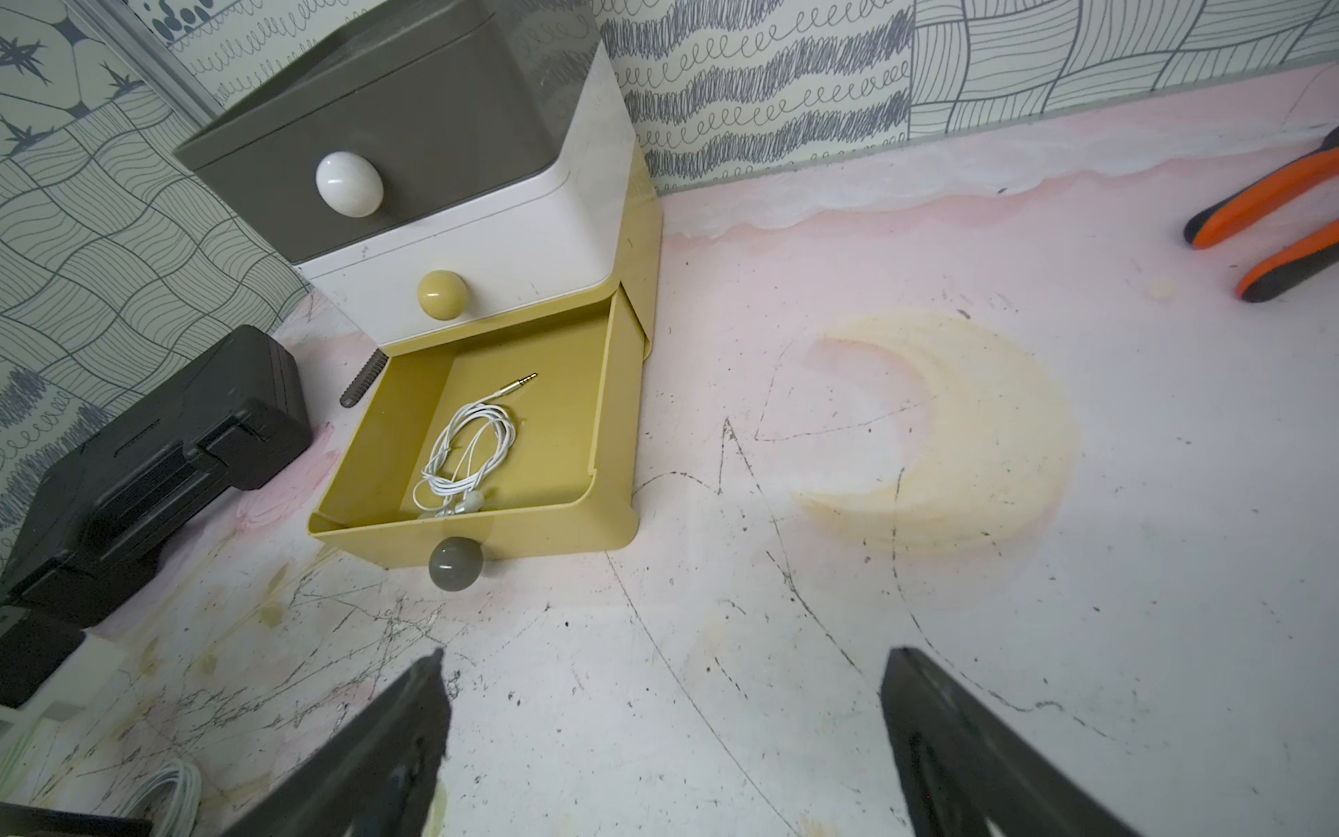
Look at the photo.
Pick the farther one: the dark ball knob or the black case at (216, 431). the black case
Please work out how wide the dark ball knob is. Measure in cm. 2.8 centimeters
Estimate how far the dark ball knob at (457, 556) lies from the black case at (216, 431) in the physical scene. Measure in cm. 29.9 centimeters
